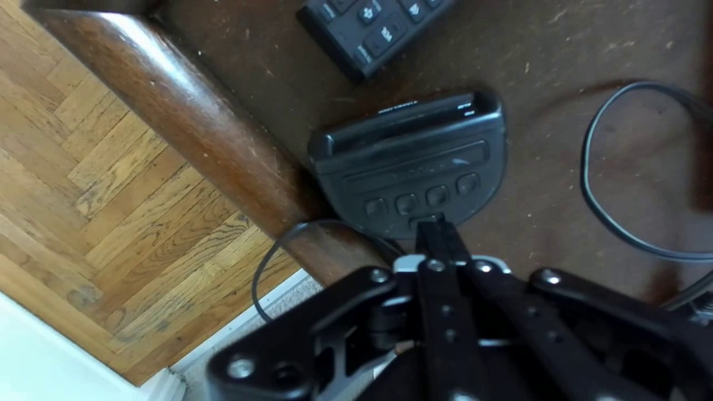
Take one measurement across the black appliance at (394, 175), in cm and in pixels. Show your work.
Actual size ≈ 8.8 cm
Edges: (326, 196), (506, 141)
Size in pixels = √((506 - 326)² + (196 - 141)²) = 188 px
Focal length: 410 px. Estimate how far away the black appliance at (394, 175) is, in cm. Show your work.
Depth = focal length × actual size / size in pixels = 410 × 8.8 / 188 = 19.2 cm
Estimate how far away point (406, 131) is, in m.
0.19
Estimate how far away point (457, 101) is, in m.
0.20
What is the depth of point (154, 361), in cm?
122.1
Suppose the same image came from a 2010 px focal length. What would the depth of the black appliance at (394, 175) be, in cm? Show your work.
Depth = focal length × actual size / size in pixels = 2010 × 8.8 / 188 = 94.1 cm
